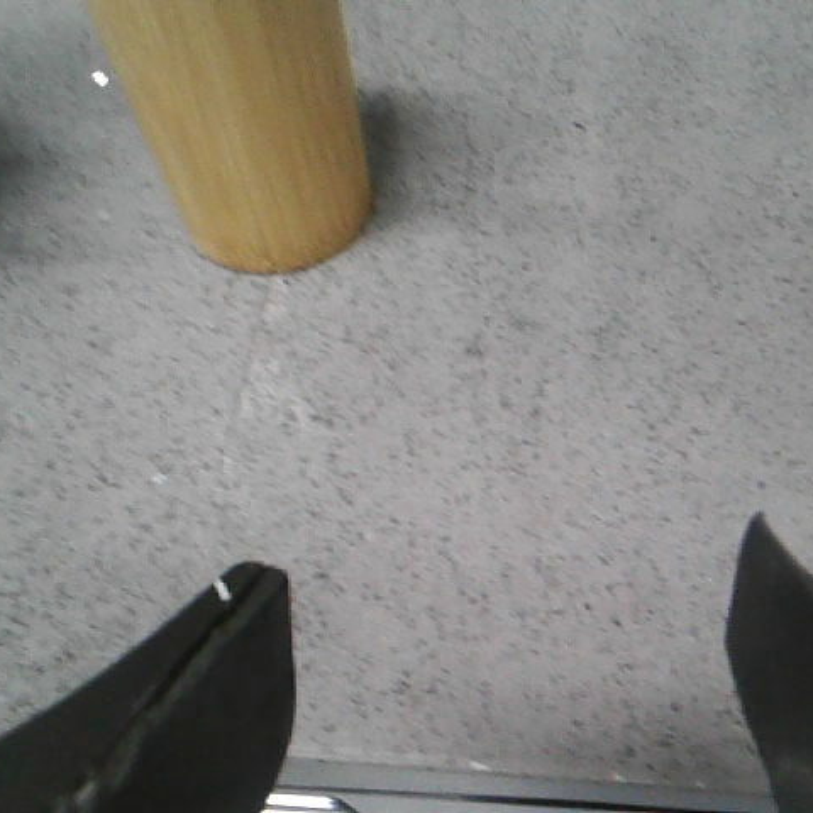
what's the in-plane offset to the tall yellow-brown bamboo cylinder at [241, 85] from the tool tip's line 0.083 m left, 0.067 m up
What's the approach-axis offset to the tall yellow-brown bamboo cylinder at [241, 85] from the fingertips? 0.183 m
